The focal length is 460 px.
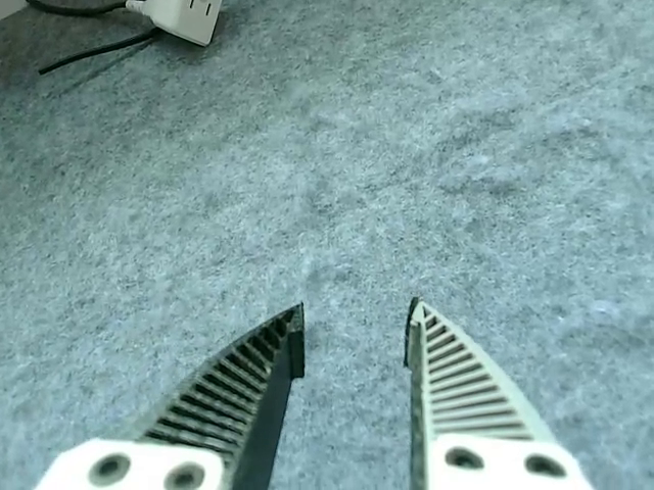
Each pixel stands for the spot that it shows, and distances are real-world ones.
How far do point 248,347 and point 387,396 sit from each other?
0.07m

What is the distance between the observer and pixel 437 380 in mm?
95

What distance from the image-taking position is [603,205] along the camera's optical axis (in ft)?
0.57

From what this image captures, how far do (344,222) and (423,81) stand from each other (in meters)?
0.08

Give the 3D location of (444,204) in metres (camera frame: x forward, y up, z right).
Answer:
(0.191, 0.018, 0.049)

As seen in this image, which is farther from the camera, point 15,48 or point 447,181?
point 15,48

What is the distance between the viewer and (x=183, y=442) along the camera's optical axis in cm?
8.2

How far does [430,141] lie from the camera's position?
20.5 cm

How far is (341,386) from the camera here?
6.64 inches

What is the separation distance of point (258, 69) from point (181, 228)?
100 mm

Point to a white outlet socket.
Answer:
(185, 13)

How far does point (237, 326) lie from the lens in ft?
0.61

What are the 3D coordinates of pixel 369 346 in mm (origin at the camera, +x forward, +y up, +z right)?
(172, -37, 17)

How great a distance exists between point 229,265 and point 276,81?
108mm

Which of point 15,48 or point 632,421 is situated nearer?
point 632,421

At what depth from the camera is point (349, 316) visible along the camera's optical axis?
0.588ft

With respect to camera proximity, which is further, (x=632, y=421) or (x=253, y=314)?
(x=253, y=314)

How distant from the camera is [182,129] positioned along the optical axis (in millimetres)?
247
